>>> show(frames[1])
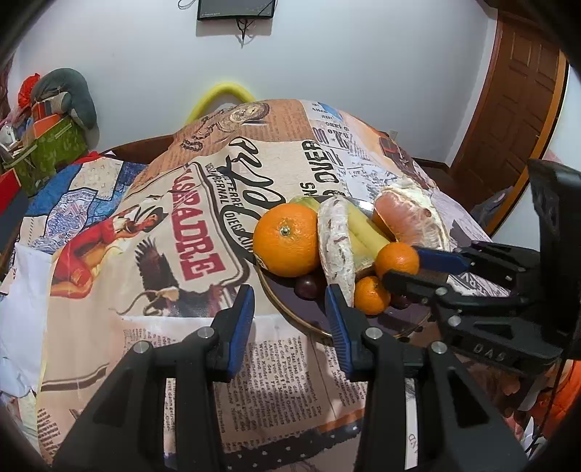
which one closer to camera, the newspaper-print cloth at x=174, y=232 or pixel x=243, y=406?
Pretty sure it's pixel x=243, y=406.
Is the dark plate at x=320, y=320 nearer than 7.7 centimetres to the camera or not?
No.
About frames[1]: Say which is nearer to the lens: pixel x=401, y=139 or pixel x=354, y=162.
Pixel x=354, y=162, by the look of it.
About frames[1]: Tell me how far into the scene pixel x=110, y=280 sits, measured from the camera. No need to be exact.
Pixel x=110, y=280 sits about 16 centimetres away.
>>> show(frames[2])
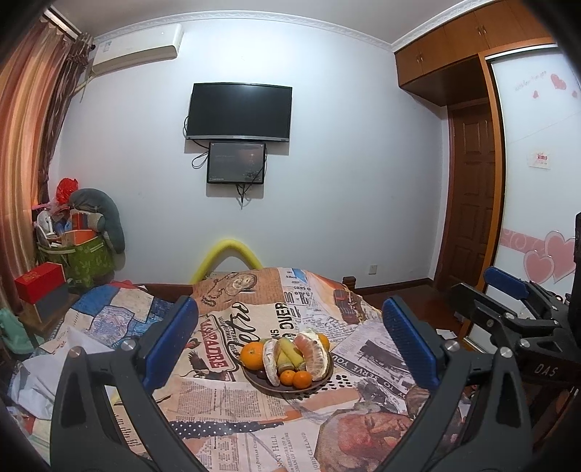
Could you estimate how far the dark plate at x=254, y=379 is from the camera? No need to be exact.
Maybe 36 centimetres.
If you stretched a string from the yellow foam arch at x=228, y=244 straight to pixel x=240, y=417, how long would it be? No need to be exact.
roughly 137 centimetres
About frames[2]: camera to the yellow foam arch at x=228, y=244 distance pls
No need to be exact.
That's 158 centimetres.
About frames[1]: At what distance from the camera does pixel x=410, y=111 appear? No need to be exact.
Roughly 140 centimetres.
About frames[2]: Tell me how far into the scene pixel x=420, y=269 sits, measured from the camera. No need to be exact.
About 217 centimetres.
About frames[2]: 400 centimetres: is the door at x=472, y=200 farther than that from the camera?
No.
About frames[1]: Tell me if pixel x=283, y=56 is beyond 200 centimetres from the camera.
No.
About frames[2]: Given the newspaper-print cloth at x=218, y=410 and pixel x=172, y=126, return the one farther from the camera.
My answer is pixel x=172, y=126.
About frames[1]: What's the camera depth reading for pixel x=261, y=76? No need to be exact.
106 centimetres, roughly.
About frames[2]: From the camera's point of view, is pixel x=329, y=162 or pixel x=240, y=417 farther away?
My answer is pixel x=329, y=162.
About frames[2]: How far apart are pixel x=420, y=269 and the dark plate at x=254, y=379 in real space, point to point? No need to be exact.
I get 236 centimetres.
